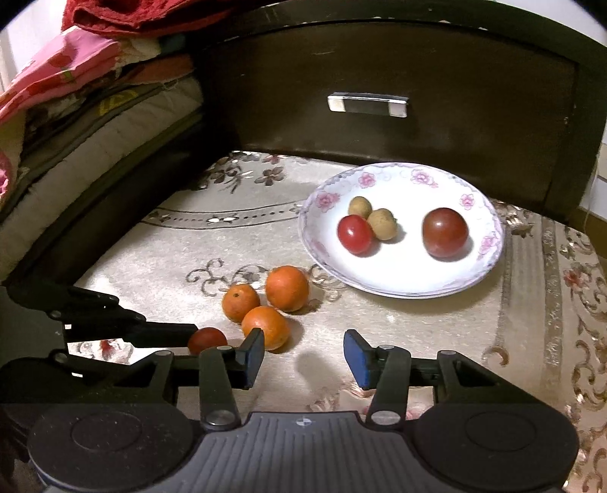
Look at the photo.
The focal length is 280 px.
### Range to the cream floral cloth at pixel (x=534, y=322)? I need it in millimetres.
Approximately 164 millimetres.

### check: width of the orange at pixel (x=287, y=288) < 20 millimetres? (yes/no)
No.

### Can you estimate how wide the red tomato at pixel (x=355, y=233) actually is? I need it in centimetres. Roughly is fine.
Approximately 3 centimetres.

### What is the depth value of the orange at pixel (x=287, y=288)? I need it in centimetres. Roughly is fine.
Approximately 20 centimetres.

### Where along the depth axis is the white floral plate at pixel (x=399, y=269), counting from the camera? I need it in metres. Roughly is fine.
Approximately 0.22 metres.

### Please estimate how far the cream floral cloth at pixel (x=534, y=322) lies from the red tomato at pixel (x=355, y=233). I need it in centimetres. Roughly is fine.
Approximately 17 centimetres.

